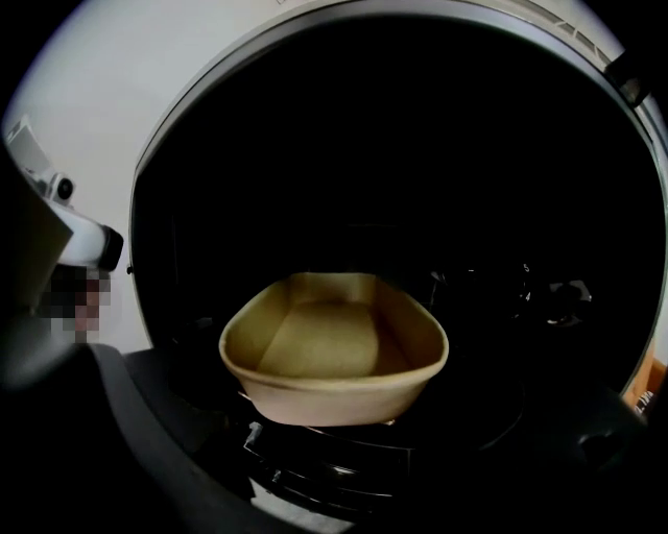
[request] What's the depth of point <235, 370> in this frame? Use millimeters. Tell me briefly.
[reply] The range from the camera to point <235, 370> is 51 millimeters.
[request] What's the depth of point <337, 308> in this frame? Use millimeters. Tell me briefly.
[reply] The range from the camera to point <337, 308> is 174 millimeters.
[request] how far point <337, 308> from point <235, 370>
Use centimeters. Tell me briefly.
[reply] Straight-line distance, point <337, 308> to point <235, 370>: 13.1 centimeters.
